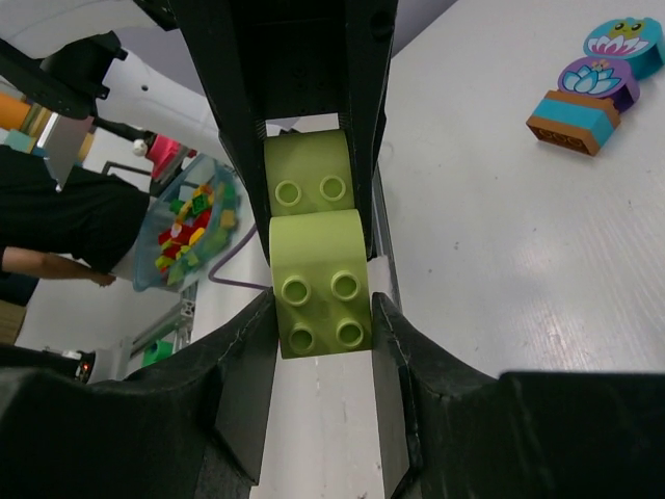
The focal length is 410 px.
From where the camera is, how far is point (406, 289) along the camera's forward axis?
0.469m

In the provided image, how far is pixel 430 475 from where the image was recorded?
0.060 meters

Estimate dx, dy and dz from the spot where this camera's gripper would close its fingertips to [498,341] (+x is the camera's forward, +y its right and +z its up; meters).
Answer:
(0.218, 0.148, -0.067)

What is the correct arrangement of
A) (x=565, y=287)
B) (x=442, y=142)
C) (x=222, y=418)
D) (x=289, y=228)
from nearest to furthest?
(x=222, y=418), (x=289, y=228), (x=565, y=287), (x=442, y=142)

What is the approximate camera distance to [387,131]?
2.004 feet

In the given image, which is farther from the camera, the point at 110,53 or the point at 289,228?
the point at 110,53

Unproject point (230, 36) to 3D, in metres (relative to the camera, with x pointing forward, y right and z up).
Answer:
(0.128, -0.035, 0.066)

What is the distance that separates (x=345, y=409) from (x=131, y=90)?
413mm

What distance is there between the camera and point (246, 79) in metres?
0.142

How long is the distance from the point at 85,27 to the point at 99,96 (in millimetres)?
99

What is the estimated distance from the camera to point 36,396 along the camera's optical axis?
0.115ft

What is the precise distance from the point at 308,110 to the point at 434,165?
0.364 metres

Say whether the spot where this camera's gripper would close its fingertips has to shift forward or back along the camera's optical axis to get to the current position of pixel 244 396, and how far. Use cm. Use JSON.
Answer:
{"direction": "back", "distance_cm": 5.8}

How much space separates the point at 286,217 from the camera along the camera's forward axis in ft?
0.467

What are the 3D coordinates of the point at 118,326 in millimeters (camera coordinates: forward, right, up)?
(1233, -675, -242)

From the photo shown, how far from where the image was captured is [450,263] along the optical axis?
0.437 m

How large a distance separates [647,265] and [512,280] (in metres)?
0.105

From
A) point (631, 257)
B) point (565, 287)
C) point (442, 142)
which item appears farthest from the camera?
point (442, 142)

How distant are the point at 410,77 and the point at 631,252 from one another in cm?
41.7

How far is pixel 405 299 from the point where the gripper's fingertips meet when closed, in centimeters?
32.8

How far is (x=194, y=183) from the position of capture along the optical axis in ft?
3.183

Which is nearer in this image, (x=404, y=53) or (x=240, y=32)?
(x=240, y=32)

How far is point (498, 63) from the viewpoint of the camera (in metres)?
0.496

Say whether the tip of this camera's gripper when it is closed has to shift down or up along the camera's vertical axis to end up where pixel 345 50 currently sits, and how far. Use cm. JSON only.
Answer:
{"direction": "up", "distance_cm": 8.5}

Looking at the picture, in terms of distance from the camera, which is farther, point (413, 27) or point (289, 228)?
point (413, 27)

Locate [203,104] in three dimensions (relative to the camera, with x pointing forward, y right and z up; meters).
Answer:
(0.453, -0.154, 0.159)

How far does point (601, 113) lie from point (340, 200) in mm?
313
